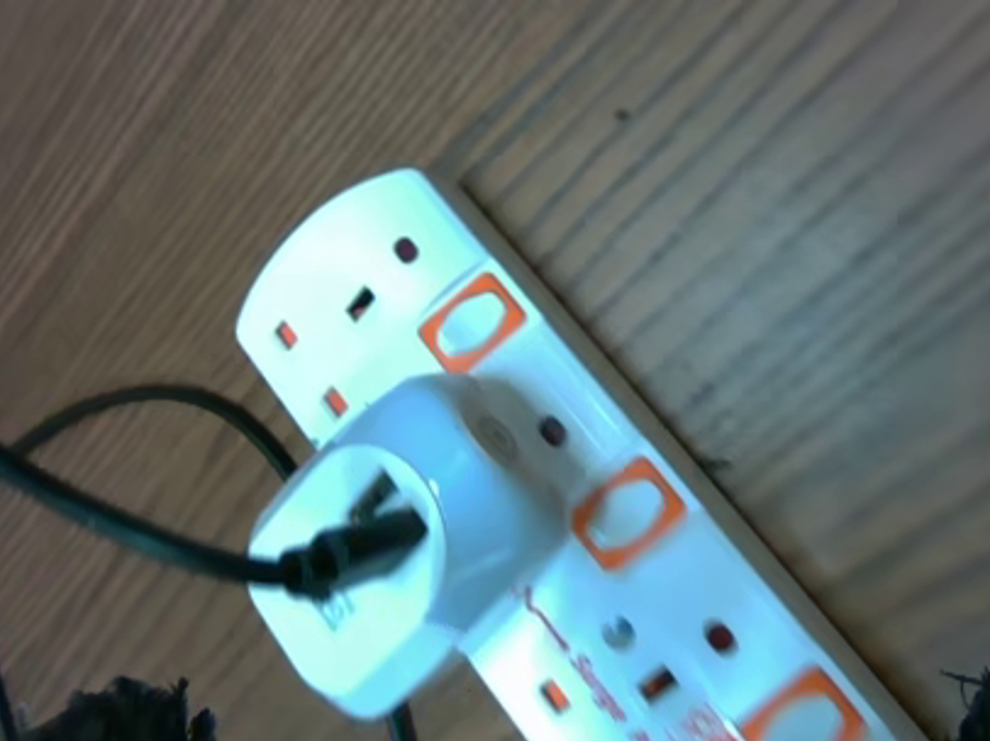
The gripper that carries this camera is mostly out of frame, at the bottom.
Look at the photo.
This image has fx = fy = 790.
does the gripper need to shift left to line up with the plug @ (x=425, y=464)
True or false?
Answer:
true
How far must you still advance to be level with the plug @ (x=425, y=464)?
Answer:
That'd be 5.5 cm.
